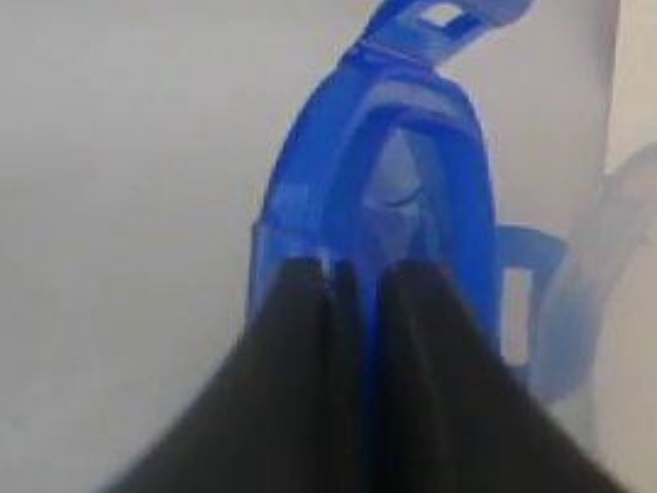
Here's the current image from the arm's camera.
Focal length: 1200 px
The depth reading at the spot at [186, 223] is 0.425 m.
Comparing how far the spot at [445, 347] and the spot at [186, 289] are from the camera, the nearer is the spot at [445, 347].
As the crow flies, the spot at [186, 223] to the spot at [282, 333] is 0.325 m.
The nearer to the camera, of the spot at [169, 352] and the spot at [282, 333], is the spot at [282, 333].
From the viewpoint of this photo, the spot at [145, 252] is 0.421 m away.
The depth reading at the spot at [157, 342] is 0.428 m.
